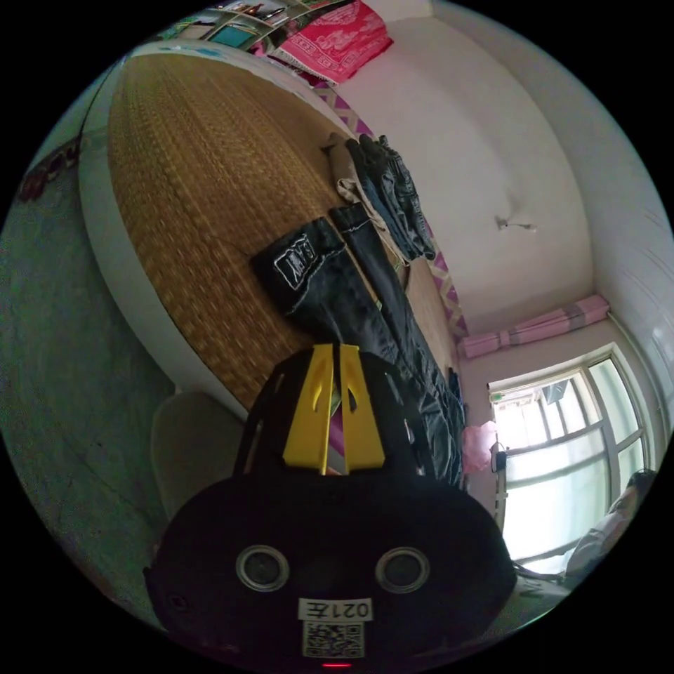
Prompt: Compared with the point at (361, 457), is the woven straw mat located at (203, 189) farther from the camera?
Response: Yes

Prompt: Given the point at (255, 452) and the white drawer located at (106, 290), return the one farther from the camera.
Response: Not in the image

